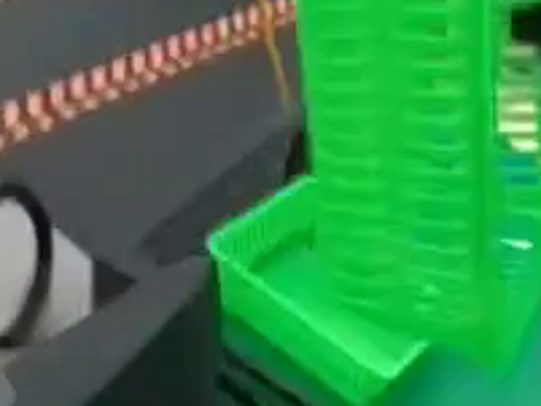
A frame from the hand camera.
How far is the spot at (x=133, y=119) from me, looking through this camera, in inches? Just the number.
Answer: 84.2
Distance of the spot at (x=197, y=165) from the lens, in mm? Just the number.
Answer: 2044
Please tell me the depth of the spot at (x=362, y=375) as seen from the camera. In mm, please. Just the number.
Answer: 531
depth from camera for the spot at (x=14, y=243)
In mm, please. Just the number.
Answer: 1728
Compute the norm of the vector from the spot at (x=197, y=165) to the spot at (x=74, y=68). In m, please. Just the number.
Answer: 0.478
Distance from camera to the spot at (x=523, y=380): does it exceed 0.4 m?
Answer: yes
